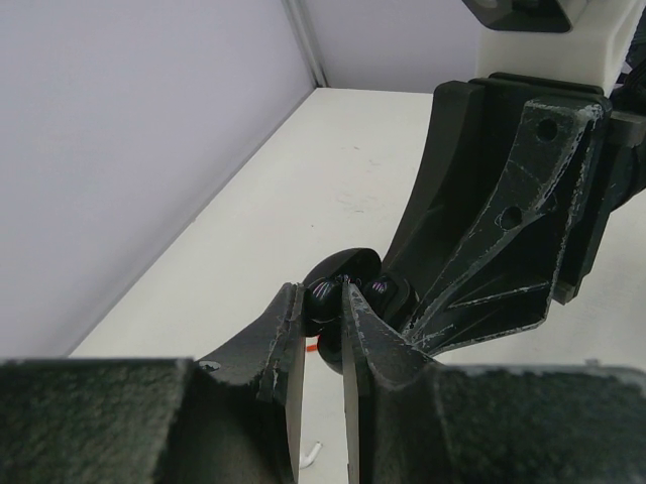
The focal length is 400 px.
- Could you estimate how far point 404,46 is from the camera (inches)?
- 28.2 in
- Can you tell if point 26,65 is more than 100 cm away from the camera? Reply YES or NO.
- NO
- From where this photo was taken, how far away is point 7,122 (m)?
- 0.484 m
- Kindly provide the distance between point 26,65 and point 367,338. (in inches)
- 23.5 in
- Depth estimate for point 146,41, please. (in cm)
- 58.8 cm
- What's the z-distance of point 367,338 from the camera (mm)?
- 92 mm
